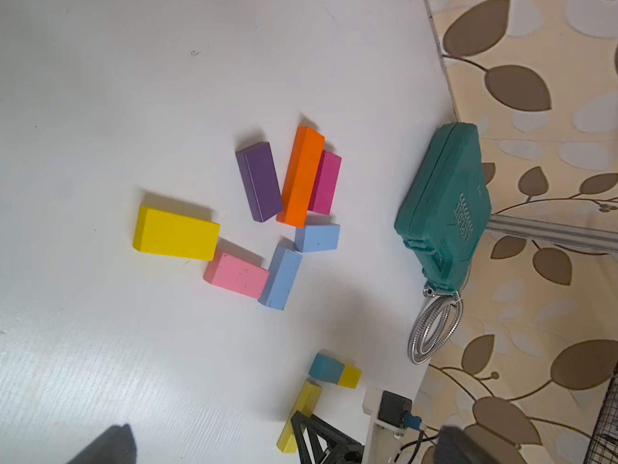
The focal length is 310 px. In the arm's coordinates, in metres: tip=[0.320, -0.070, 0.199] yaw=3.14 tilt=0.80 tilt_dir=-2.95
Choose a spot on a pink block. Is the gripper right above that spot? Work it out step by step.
Pink block: pixel (231, 273)
Where the gripper would land: (99, 279)
Offset right in the picture: about 0.098 m
Offset up in the picture: about -0.018 m
Picture right, in the arm's axes = (cos(yaw), sin(yaw)) = (cos(3.14), sin(3.14)) = (-1.000, 0.002)
Picture up, in the arm's axes = (-sin(yaw), cos(yaw)) = (-0.002, -1.000)
Move = offset right * picture right + offset up * picture up = 0.098 * (-1.000, 0.002) + (-0.018) * (-0.002, -1.000) = (-0.098, 0.018) m
New position = tip + move = (0.320, -0.070) + (-0.098, 0.018) = (0.222, -0.052) m
Distance to move = sqrt((-0.098)^2 + 0.018^2) = 0.100 m
Lined up (within 0.02 m)? 0.100 >= 0.02, so no
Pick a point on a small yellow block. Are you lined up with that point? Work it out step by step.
Small yellow block: pixel (169, 234)
Where the gripper would land: (99, 279)
Offset right in the picture: about 0.046 m
Offset up in the picture: about 0.024 m
Picture right, in the arm's axes = (cos(yaw), sin(yaw)) = (cos(3.14), sin(3.14)) = (-1.000, 0.002)
Picture up, in the arm's axes = (-sin(yaw), cos(yaw)) = (-0.002, -1.000)
Move = offset right * picture right + offset up * picture up = 0.046 * (-1.000, 0.002) + 0.024 * (-0.002, -1.000) = (-0.046, -0.024) m
New position = tip + move = (0.320, -0.070) + (-0.046, -0.024) = (0.274, -0.094) m
Distance to move = sqrt((-0.046)^2 + (-0.024)^2) = 0.052 m
Lined up (within 0.02 m)? 0.052 >= 0.02, so no
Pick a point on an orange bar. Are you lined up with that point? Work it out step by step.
Orange bar: pixel (309, 140)
Where the gripper would land: (99, 279)
Offset right in the picture: about 0.191 m
Offset up in the picture: about 0.086 m
Picture right, in the arm's axes = (cos(yaw), sin(yaw)) = (cos(3.14), sin(3.14)) = (-1.000, 0.002)
Picture up, in the arm's axes = (-sin(yaw), cos(yaw)) = (-0.002, -1.000)
Move = offset right * picture right + offset up * picture up = 0.191 * (-1.000, 0.002) + 0.086 * (-0.002, -1.000) = (-0.191, -0.086) m
New position = tip + move = (0.320, -0.070) + (-0.191, -0.086) = (0.129, -0.156) m
Distance to move = sqrt((-0.191)^2 + (-0.086)^2) = 0.209 m
Lined up (within 0.02 m)? 0.209 >= 0.02, so no
